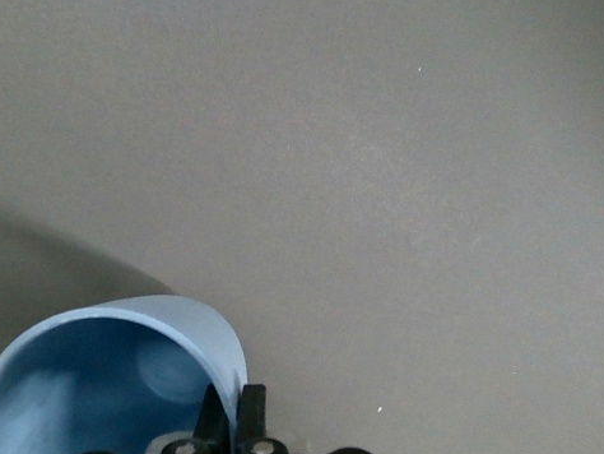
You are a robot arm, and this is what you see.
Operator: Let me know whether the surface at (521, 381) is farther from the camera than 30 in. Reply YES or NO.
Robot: NO
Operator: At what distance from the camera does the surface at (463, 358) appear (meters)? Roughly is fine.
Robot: Close to 0.36 m.
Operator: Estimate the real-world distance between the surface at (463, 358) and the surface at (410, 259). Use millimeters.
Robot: I'd say 98 mm.
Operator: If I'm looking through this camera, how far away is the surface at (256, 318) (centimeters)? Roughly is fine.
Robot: Its depth is about 27 cm.
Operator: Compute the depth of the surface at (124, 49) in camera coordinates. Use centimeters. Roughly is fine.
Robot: Around 22 cm.
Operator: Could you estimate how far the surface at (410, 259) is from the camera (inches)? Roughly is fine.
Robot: That's 13 in.
